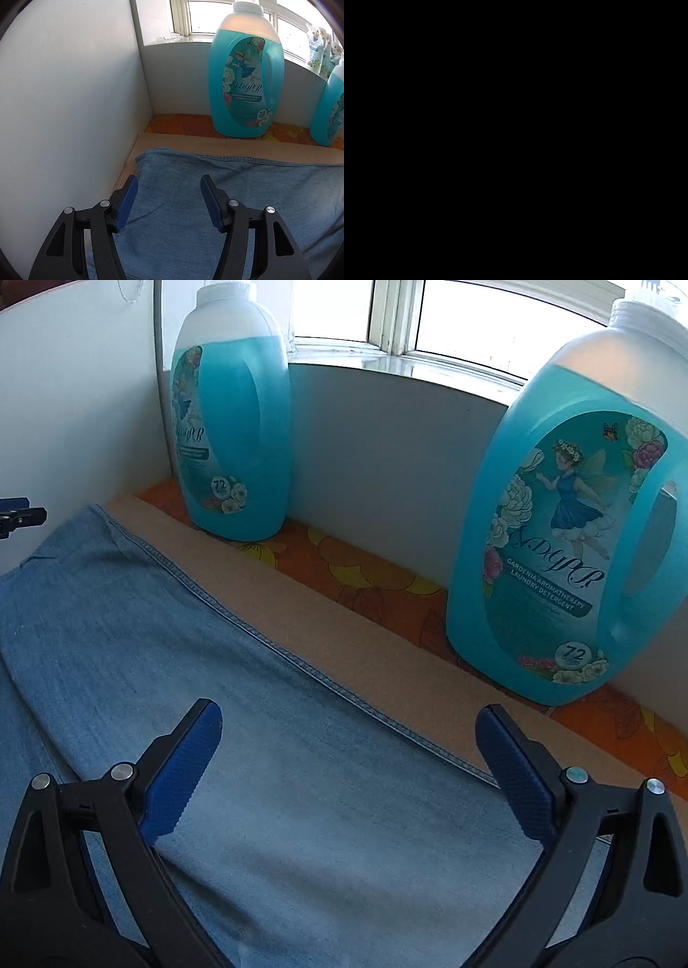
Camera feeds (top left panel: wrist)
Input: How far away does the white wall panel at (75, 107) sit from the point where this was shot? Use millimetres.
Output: 147 millimetres.
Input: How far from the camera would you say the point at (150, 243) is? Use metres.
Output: 0.132 metres.
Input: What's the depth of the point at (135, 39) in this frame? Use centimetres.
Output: 23.6 centimetres.
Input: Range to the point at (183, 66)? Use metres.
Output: 0.265 metres.
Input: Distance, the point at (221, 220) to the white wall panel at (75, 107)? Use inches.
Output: 8.1 inches.
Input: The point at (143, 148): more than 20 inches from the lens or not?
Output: No.
